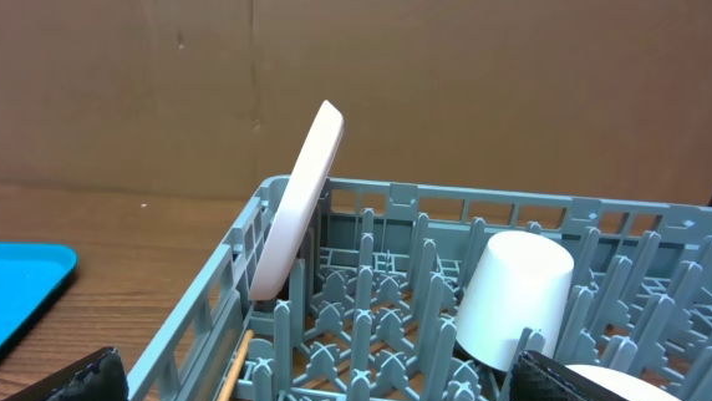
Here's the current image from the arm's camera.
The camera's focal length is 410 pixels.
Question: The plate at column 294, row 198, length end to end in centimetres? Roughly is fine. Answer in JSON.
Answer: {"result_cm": 15}

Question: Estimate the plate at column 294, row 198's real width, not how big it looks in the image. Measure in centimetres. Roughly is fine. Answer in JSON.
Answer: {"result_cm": 2}

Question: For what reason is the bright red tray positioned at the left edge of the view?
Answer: The tray-like object at the left edge is bright blue rather than red, and the reason for its placement is not evident.

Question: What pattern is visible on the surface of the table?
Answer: A wood-grain pattern

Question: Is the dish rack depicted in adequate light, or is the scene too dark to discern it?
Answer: The scene is adequately lit, and the rack is clearly discernible.

